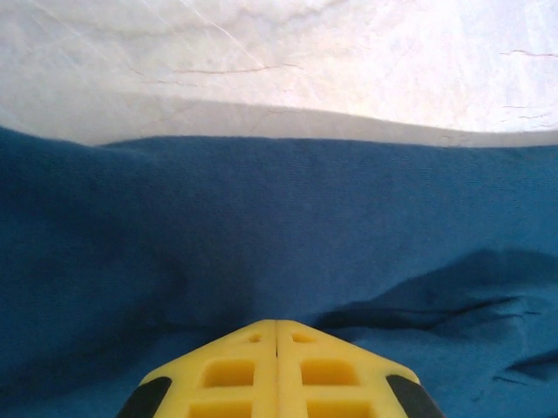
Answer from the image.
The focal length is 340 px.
How much deeper does the point at 532,138 sit in the image than the point at 120,219? Give it in inches. Return JSON.
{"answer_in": 3.2}
Let me know whether the navy cloth seen at 261,218 is farther from the camera than 2 inches. Return JSON.
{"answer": true}
More than 3 inches between the camera and the point at 507,380? Return JSON.
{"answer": true}
Depth of the point at 318,22 from the viewer? Give it in inches. Return JSON.
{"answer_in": 4.8}
Which of the point at 418,247 and the point at 66,168 is at the front, depth-wise? Return JSON.
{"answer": "point at 66,168"}
how far away is the navy cloth seen at 261,218 from the point at 399,342
Give it in inches. Return JSON.
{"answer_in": 3.0}
